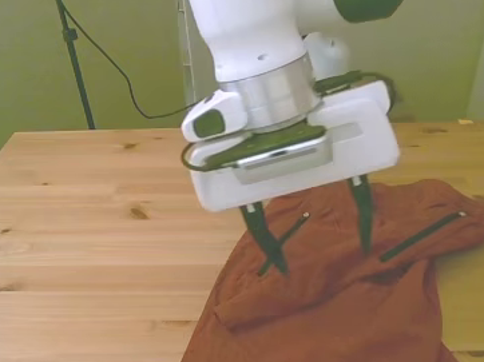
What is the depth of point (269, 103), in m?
0.453
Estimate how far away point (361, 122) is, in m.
0.475
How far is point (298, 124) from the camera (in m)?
0.478
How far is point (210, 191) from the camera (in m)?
0.522
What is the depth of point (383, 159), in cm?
48.6
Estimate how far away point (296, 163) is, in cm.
49.9
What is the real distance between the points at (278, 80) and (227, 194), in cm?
13.2
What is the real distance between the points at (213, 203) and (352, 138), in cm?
15.1
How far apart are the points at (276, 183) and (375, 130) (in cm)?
10.6
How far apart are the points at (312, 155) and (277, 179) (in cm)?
4.1
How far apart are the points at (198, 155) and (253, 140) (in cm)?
5.4
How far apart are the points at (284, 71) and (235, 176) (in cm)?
12.0
